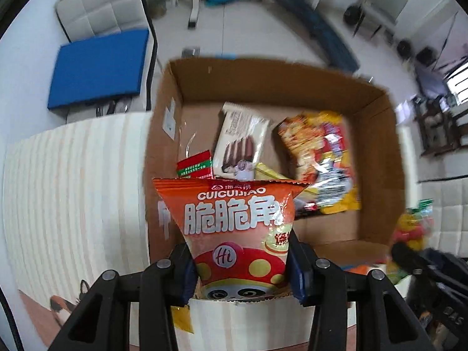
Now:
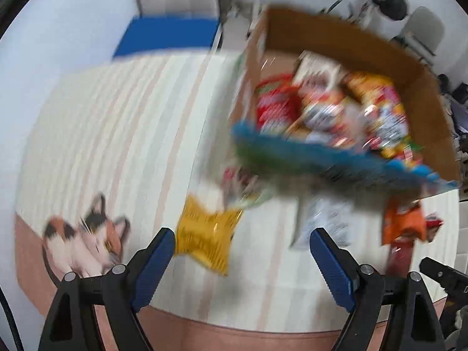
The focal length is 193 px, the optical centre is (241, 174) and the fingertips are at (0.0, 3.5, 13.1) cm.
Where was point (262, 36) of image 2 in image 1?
[171, 101]
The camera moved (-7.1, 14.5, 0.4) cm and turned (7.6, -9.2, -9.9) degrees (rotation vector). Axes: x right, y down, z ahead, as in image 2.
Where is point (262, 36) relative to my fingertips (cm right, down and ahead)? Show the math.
In image 1: (171, 101)
Lens distortion: too large to triangulate
Depth ≈ 23.3 cm
Right of the camera ≈ 3.2 cm
Down from the camera ≈ -20.6 cm
From the fingertips = (right, down, depth) − fingertips = (3.2, -20.6, 23.3) − (0.0, 3.5, 13.1) = (3.2, -24.1, 10.2) cm
Would closing now pinch that exact spot? no
